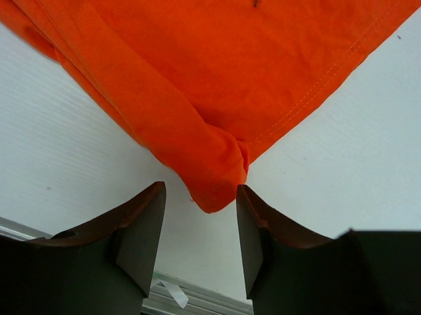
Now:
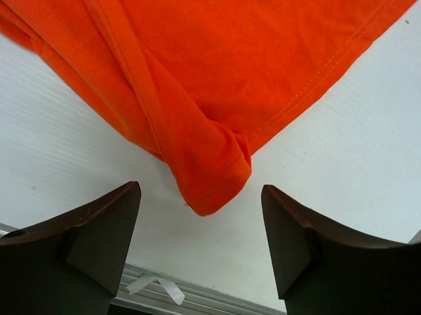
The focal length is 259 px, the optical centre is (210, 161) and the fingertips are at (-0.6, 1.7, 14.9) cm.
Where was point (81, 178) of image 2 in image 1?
[93, 180]
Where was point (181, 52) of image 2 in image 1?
[189, 63]
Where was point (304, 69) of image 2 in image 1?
[304, 80]
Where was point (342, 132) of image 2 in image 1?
[341, 139]
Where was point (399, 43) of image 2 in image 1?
[393, 56]
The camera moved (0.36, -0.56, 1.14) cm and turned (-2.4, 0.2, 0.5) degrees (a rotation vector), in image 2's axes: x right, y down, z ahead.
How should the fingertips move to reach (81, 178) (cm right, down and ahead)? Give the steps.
Match in image 1: (93, 180)
Lens distortion: small
Without the rotation = (93, 180) rotated by (2.4, -0.2, -0.5) degrees = (92, 170)
Shift in x = 92 - 81 = 11 px
Pixels from centre = 92 - 210 = -118 px
Depth = (focal length * move right - pixels from centre * move ahead) / shift = (259 * 0.36 - (-118) * 1.14) / 11 = (93.24 - (-134.52)) / 11 = 227.76 / 11 = 20.7 cm
Right of the camera = (x - centre x) * depth / focal length = (81 - 210) * 20.7 / 259 = -10.3 cm
Down from the camera = (y - centre y) * depth / focal length = (178 - 161) * 20.7 / 259 = 1.4 cm
From the fingertips = (right, down, depth) - fingertips = (-10.3, 1.4, 20.7) - (-0.6, 1.7, 14.9) = (-9.7, -0.3, 5.8) cm
If I closed now, would that point be between the fingertips? no
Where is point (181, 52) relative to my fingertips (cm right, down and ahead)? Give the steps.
Match in image 1: (189, 63)
Lens distortion: small
Without the rotation = (189, 63) rotated by (2.4, -0.2, -0.5) degrees = (187, 51)
Shift in x = 187 - 181 = 6 px, too small to triangulate
Depth by eye ~ 17.7 cm
Right of the camera = (x - centre x) * depth / focal length = (181 - 210) * 17.7 / 259 = -2.0 cm
Down from the camera = (y - centre y) * depth / focal length = (52 - 161) * 17.7 / 259 = -7.4 cm
From the fingertips = (right, down, depth) - fingertips = (-2.0, -7.4, 17.7) - (-0.6, 1.7, 14.9) = (-1.4, -9.1, 2.8) cm
If I closed now, would that point be between the fingertips? no
